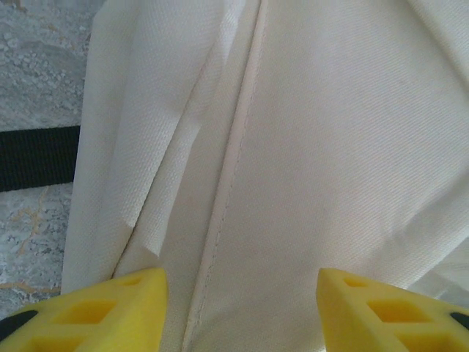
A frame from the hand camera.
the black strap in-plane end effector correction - left by 0.090 m, up by 0.025 m
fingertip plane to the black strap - 0.046 m
